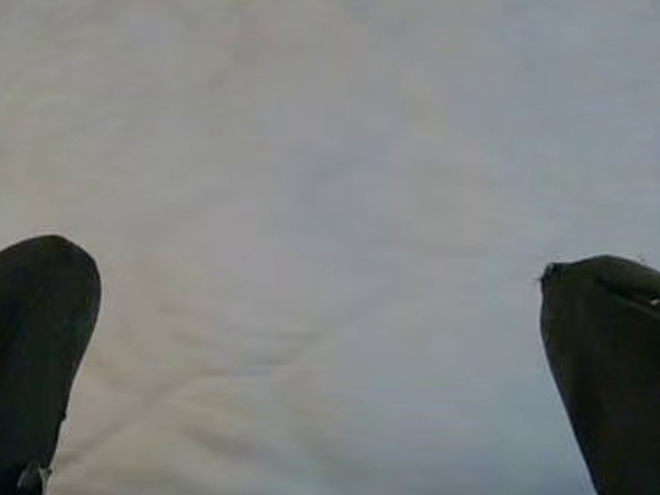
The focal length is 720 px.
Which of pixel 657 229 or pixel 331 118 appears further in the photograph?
pixel 331 118

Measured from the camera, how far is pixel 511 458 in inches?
11.89

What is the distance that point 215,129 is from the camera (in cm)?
45.0

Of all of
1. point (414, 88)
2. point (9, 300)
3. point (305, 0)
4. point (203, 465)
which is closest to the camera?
point (9, 300)

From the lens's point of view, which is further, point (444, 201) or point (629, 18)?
point (629, 18)

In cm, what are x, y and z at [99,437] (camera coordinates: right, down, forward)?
(-10.3, 8.5, 31.3)

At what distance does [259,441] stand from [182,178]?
0.567 ft

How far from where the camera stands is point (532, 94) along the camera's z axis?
0.454 m

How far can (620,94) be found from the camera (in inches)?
17.58

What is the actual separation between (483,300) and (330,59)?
23.6 cm

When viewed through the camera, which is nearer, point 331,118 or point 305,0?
point 331,118

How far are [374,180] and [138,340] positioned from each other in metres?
0.158

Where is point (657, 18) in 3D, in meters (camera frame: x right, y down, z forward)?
(0.223, -0.157, 0.508)

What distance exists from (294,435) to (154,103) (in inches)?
10.50

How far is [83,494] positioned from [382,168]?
0.757 ft

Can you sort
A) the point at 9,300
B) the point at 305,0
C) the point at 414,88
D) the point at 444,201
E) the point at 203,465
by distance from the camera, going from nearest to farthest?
the point at 9,300
the point at 203,465
the point at 444,201
the point at 414,88
the point at 305,0

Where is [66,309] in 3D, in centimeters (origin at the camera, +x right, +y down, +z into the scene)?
(-3.4, 0.8, 8.9)

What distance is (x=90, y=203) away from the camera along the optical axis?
15.92 inches

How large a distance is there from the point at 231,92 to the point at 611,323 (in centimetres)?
42.2

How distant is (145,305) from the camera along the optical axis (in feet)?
1.146

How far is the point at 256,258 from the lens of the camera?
0.367 meters

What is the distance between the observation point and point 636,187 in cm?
38.6

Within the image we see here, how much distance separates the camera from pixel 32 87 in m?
0.504
